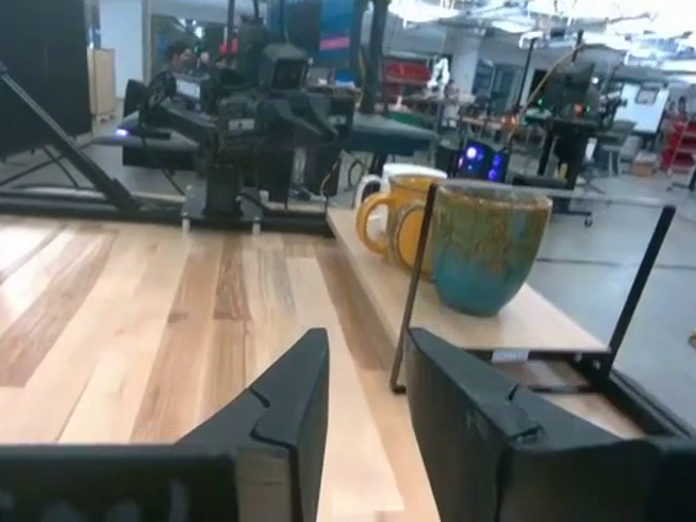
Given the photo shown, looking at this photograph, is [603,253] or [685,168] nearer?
[603,253]

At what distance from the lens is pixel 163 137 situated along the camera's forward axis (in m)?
1.031

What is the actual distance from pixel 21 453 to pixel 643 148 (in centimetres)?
640.0

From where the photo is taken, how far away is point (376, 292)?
485 mm

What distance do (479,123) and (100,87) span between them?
3.907 meters

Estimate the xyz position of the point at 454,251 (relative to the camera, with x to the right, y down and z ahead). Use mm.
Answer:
(96, -9, 437)

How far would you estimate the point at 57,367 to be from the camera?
365 millimetres

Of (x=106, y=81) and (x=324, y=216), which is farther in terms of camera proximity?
(x=106, y=81)

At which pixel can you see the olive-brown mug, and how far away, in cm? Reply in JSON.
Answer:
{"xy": [485, 248], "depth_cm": 42.4}

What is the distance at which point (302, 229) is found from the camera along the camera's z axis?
0.777 meters

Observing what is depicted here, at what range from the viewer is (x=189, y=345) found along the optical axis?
422 mm

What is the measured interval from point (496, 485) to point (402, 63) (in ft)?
18.477

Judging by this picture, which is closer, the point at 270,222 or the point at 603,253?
the point at 270,222

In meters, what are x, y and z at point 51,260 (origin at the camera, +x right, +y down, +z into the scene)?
(-0.358, -0.001, 0.544)

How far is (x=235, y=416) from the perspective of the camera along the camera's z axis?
6.4 centimetres

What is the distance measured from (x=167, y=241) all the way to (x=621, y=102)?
5235 mm

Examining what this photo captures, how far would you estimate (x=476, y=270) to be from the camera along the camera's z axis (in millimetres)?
435

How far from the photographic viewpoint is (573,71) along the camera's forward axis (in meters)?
4.523
